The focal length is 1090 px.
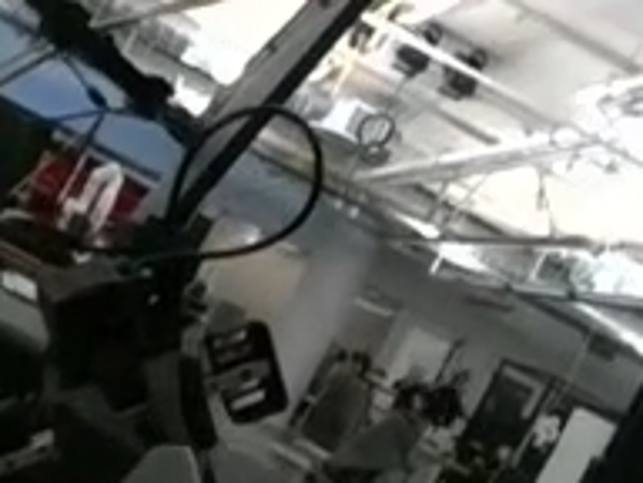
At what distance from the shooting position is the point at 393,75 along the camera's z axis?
4.717 m

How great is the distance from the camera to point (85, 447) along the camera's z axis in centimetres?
55.8

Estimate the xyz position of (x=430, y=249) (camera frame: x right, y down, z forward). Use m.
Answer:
(0.430, 0.042, 4.759)

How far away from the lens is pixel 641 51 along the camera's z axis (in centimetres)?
451.4

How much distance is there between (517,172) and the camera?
4729mm

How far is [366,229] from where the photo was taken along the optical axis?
4.765 meters

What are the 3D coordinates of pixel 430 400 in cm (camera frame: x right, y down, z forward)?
(42.4, 66.1, 462.0)

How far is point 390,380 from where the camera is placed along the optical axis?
464.2cm

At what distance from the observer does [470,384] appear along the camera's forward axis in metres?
4.633

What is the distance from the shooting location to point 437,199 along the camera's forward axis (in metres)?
4.770

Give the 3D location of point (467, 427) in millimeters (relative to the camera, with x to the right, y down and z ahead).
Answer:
(570, 765, 4599)

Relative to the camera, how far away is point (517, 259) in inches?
187.01
